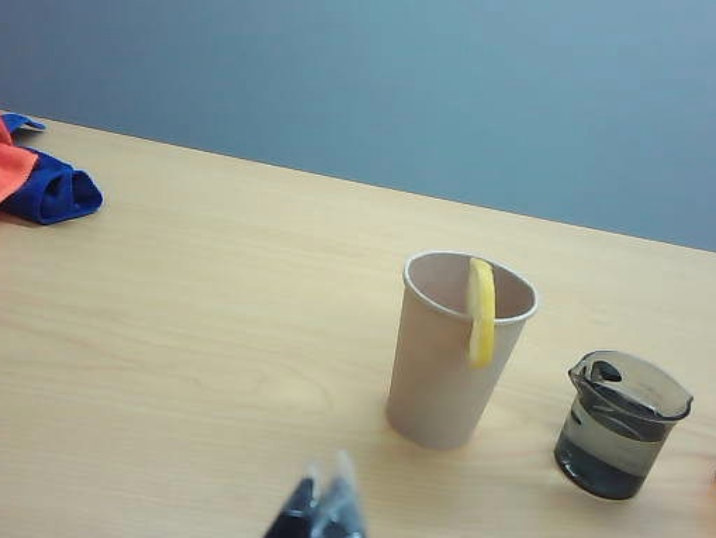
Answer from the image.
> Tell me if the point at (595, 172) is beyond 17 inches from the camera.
yes
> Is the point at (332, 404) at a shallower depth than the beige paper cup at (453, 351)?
no
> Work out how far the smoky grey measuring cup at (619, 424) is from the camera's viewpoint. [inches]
Looks like 13.0 inches.
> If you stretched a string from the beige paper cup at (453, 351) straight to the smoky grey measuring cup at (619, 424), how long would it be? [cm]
Roughly 9.7 centimetres.
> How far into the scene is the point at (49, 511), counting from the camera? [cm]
It's 28.3 centimetres away.
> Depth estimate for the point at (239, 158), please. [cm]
The point at (239, 158) sits about 76.3 centimetres away.
